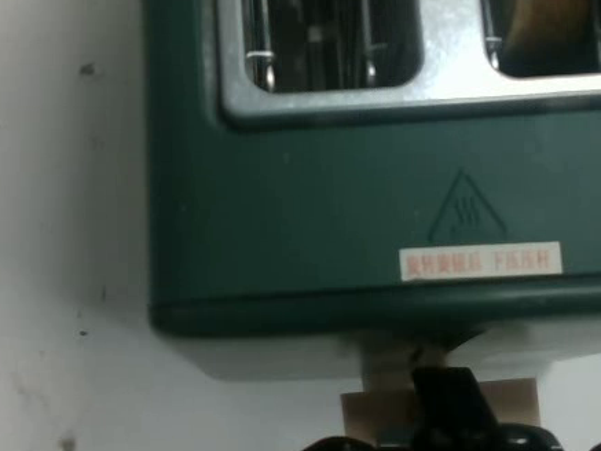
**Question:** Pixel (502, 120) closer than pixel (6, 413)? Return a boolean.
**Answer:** True

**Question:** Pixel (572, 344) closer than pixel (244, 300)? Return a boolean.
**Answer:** False

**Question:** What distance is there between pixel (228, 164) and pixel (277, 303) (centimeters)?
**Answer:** 2.9 centimeters

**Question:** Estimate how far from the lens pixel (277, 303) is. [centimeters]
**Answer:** 16.3 centimeters

